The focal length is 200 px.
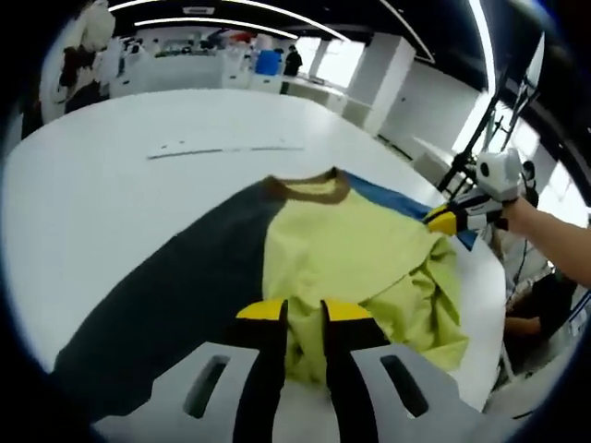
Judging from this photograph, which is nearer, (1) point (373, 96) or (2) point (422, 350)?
(2) point (422, 350)

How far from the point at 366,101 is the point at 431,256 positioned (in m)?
4.058

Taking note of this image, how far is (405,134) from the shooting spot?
373.6cm

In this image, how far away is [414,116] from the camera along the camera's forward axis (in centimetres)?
343.7

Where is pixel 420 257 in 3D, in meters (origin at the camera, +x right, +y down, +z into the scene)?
(0.130, 0.043, 0.186)

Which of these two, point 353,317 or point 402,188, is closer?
point 353,317

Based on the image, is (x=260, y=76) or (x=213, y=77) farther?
(x=260, y=76)

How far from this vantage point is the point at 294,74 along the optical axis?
342.9 cm

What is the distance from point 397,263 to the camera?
0.591 feet

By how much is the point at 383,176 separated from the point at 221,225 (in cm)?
36.6

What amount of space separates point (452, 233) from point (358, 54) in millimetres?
5280

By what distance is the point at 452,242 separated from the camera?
1.044 ft

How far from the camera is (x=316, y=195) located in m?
0.263

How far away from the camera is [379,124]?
3.666 metres

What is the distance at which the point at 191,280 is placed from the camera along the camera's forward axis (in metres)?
0.132

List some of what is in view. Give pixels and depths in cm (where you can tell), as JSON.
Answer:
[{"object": "garment", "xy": [355, 254], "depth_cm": 19.7}, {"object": "table", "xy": [82, 194]}]

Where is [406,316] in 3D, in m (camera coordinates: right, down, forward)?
(0.090, 0.084, 0.138)

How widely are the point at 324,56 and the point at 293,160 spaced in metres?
5.817
